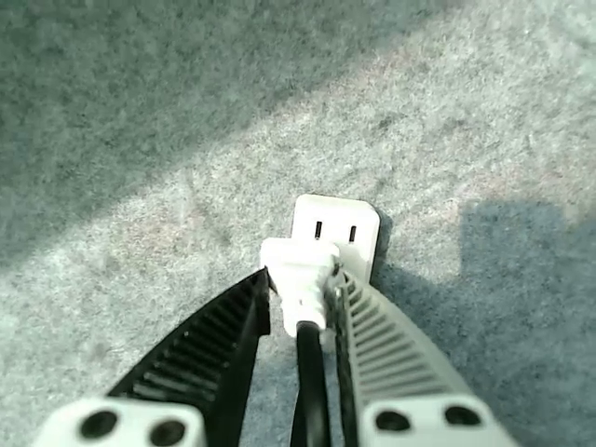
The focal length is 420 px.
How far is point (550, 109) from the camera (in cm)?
15.4
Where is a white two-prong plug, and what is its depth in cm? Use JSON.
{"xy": [298, 270], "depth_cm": 13.2}
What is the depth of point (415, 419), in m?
0.073
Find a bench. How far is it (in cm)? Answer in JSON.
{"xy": [141, 140], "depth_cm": 15.8}
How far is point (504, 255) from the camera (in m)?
0.165
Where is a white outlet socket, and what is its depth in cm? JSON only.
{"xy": [340, 228], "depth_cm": 16.0}
